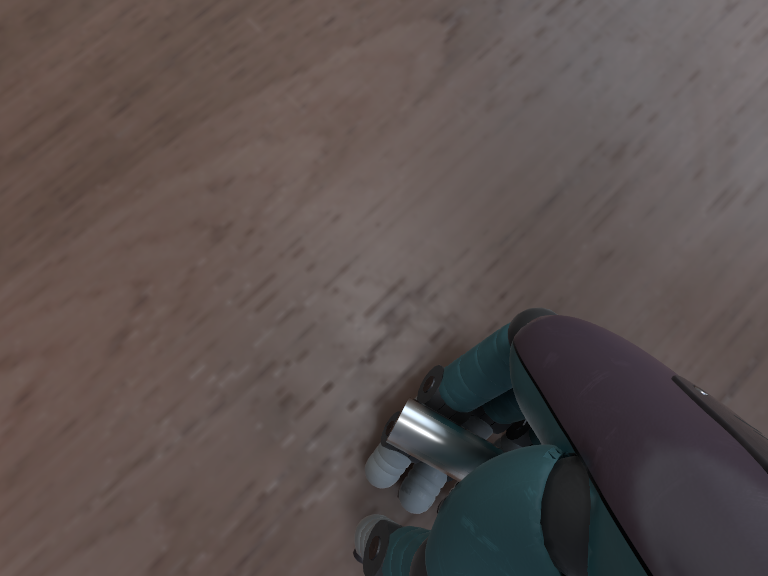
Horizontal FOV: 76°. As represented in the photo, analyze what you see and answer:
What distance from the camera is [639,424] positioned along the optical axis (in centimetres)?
8.6

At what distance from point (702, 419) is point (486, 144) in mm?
180

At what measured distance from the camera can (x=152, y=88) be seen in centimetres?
23.4

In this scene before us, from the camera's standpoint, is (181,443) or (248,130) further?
(248,130)

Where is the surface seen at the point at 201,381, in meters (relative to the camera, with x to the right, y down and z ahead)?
(-0.079, 0.041, 0.214)

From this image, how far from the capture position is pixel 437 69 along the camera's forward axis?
0.245 m

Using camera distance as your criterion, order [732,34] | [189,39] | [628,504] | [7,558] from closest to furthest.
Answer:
[628,504]
[7,558]
[189,39]
[732,34]

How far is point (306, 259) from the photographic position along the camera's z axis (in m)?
0.226

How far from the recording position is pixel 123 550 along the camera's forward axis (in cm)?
20.2

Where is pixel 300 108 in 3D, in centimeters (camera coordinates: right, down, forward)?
(-4.0, -8.6, 23.7)

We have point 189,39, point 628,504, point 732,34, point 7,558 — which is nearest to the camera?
point 628,504

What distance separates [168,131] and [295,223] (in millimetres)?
74

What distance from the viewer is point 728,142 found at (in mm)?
250

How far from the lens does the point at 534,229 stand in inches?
9.27

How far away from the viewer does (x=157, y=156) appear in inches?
9.01

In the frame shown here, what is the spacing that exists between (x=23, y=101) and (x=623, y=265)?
29.1 centimetres

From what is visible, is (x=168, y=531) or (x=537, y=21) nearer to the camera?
(x=168, y=531)

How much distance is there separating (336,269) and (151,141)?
10.5 centimetres

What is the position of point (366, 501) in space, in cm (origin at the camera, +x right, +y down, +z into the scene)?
(-0.7, 9.1, 21.1)

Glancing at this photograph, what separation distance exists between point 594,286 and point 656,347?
0.040 m

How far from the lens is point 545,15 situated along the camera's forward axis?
0.835ft

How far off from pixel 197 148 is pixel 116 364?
0.104m
